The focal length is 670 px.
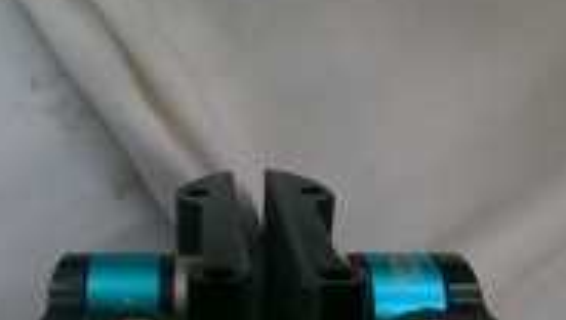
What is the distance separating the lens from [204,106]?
0.116 metres

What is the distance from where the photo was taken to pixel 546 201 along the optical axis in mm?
141

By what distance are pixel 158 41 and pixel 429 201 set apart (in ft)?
0.190

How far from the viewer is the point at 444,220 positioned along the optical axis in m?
0.129

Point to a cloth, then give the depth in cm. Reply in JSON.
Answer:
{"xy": [462, 41], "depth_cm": 14.6}

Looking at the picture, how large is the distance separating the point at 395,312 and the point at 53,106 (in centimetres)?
7.6

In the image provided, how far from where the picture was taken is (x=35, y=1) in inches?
5.16

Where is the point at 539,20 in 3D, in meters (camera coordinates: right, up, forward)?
(0.054, 0.030, 0.156)

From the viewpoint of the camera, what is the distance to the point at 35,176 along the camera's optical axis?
0.378ft

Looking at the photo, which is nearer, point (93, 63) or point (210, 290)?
point (210, 290)

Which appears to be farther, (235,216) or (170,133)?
(170,133)

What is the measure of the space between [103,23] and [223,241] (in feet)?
0.199

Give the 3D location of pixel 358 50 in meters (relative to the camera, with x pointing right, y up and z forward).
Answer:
(0.014, 0.021, 0.136)

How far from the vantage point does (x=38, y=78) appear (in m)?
0.125

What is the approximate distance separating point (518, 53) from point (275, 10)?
0.052 metres

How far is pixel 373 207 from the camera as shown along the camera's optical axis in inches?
4.60

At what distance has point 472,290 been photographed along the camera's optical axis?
0.272ft

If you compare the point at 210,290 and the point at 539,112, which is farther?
the point at 539,112
